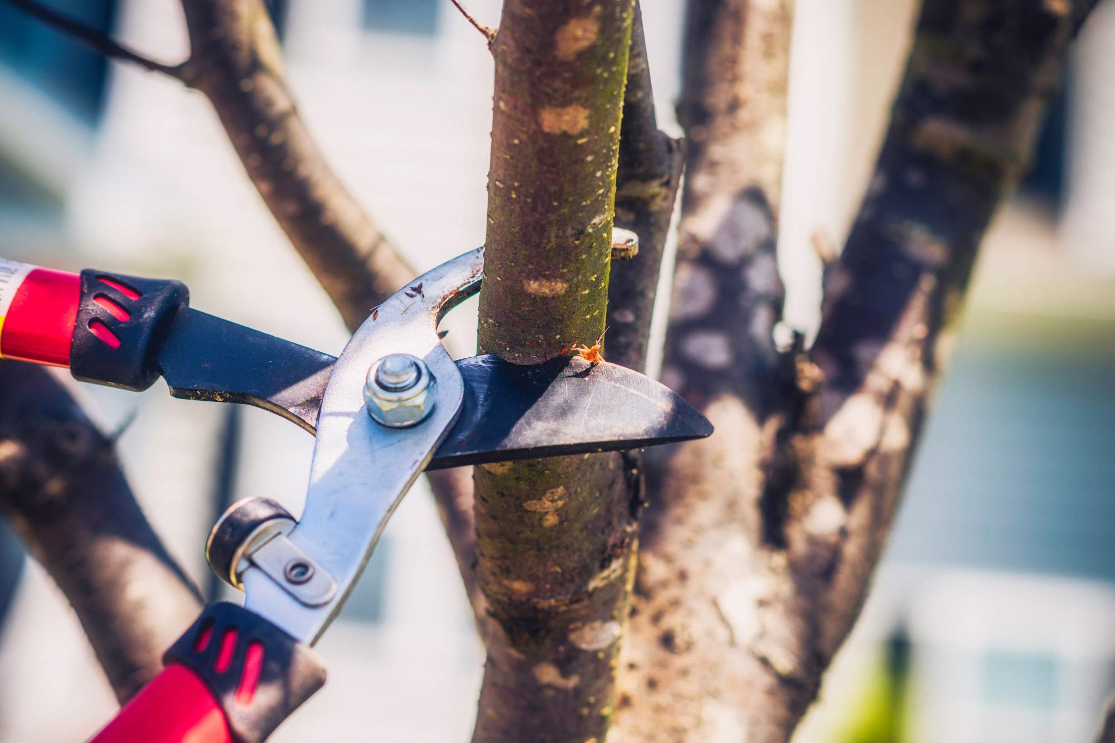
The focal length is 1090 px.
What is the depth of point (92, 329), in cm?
37.5
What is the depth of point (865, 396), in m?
0.519
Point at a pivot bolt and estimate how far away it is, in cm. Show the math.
Pixel: (399, 391)
Endpoints: (391, 427), (407, 354)
Size in the image = √((407 − 391)² + (427 − 354)²) = 75 px
True size ≈ 2.4 cm
Depth = focal length × true size ÷ size in the image = 1090 × 2.4 ÷ 75 = 34.9 cm
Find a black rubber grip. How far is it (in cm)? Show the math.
Pixel: (122, 328)
Endpoints: (93, 380), (149, 279)
Size in the image = √((149 − 93)² + (380 − 279)²) = 115 px
True size ≈ 4.0 cm
Depth = focal length × true size ÷ size in the image = 1090 × 4.0 ÷ 115 = 37.9 cm
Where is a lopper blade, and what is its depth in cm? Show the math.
Pixel: (487, 411)
Endpoints: (161, 357), (710, 428)
Size in the image = √((710 − 161)² + (428 − 357)²) = 554 px
True size ≈ 17.5 cm
Depth = focal length × true size ÷ size in the image = 1090 × 17.5 ÷ 554 = 34.4 cm
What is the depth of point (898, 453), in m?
0.518
